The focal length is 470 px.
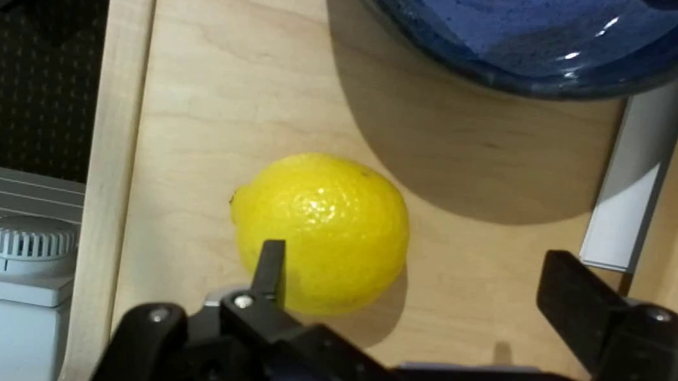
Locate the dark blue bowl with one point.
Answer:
(551, 32)

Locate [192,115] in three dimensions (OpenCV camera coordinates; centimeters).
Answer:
(-6.9, -3.5, 22.3)

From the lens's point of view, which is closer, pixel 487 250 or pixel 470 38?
pixel 470 38

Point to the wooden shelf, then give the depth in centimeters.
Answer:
[229,70], 22.2 centimeters

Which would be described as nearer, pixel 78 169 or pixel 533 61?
pixel 533 61

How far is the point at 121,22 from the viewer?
213 millimetres

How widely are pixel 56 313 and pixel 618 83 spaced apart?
35.4cm

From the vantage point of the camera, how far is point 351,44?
225mm

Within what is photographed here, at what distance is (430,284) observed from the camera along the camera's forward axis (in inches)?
9.73

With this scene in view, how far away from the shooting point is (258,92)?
225 mm

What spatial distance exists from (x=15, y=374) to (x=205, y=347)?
305 millimetres

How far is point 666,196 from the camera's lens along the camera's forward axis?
0.721 ft

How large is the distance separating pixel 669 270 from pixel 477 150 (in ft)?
0.330

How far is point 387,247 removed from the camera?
189 mm

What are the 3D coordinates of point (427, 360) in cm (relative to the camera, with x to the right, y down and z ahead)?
(4.7, 9.2, 25.2)

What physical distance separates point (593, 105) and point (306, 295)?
17.1 cm

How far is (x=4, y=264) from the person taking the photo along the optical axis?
1.074 ft

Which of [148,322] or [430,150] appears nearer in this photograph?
[148,322]

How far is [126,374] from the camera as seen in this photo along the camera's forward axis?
0.086 m
